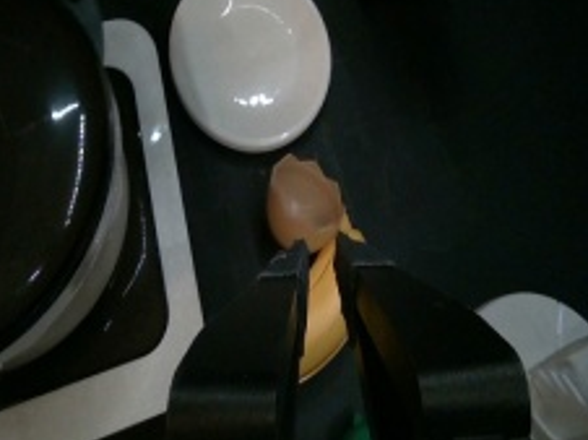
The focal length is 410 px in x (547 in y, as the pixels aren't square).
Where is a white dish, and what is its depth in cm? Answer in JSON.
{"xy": [251, 61], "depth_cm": 25.4}
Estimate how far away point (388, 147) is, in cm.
26.8
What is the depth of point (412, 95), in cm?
28.1
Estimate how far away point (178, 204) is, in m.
0.201
